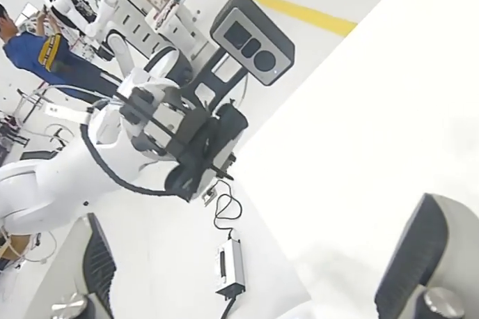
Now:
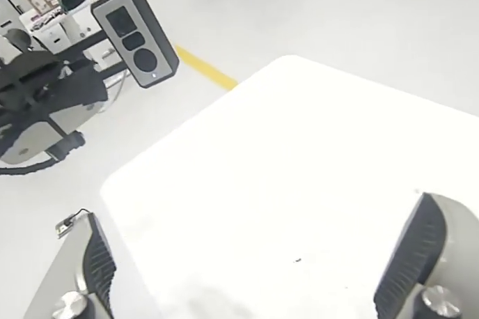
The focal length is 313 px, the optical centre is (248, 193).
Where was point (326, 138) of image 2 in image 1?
[466, 76]
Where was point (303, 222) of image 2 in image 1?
[441, 180]
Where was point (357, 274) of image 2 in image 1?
out of view
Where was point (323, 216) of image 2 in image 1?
[466, 171]
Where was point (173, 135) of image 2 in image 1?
[289, 103]
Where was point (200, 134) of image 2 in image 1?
[315, 98]
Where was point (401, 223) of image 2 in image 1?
out of view
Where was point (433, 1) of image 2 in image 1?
out of view
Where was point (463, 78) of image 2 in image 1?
out of view
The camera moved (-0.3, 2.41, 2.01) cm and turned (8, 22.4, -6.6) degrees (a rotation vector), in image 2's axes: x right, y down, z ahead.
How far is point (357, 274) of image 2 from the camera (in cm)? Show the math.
Same point in image 1: out of view, so can't triangulate
Depth by eye: about 41.7 cm
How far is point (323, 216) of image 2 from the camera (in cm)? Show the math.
Same point in image 1: (466, 171)
Lens distortion: small
Corrected for the turn = (466, 171) rotated by (-8, -22.4, 6.6) degrees = (316, 230)
Parallax in y = 230 - 216 = 14 px
Pixels from centre = 230 - 193 = 37 px
Depth = (focal length * move down - pixels from centre * move ahead) / parallax = (313 * 2.41 - 37 * 2.01) / 14 = (754.33 - 74.37) / 14 = 679.96 / 14 = 48.6 cm
